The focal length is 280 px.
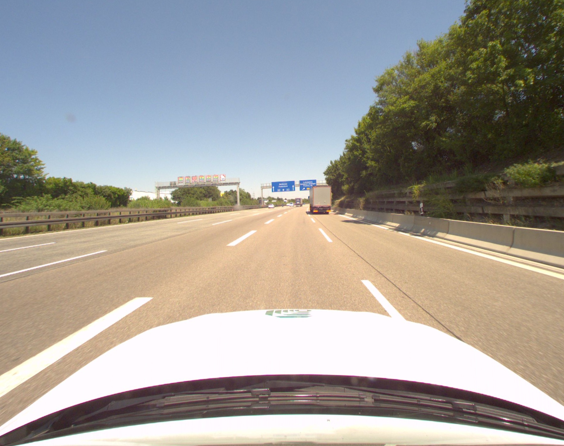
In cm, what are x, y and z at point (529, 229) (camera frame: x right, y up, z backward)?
(670, -15, -762)

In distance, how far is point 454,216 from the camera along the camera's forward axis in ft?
42.6

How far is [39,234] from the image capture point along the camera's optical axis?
620 inches

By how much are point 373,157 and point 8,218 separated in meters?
30.9

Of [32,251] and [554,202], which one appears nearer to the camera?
[554,202]

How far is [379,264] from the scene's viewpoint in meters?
7.22

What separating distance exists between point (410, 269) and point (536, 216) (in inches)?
245

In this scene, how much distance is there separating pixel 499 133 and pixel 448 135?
9.55ft

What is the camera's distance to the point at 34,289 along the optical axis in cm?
535

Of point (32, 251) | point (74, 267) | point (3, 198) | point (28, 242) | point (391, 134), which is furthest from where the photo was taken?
point (3, 198)

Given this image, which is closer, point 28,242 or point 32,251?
point 32,251

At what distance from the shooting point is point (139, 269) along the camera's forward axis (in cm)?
695

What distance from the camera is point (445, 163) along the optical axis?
17.6 metres

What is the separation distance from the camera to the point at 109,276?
6.29 metres

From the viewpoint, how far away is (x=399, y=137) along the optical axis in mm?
19445

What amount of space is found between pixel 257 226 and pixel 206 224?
4.62 m

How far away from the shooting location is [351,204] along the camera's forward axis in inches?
1562

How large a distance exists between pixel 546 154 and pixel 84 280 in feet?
50.3

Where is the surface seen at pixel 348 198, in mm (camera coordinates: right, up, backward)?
(11440, 4204, -48205)

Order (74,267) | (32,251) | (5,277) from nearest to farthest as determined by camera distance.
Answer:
1. (5,277)
2. (74,267)
3. (32,251)

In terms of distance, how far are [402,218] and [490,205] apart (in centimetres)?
615

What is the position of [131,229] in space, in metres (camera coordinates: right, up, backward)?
(-9.77, -0.35, -18.61)

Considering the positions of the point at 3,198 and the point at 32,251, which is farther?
the point at 3,198
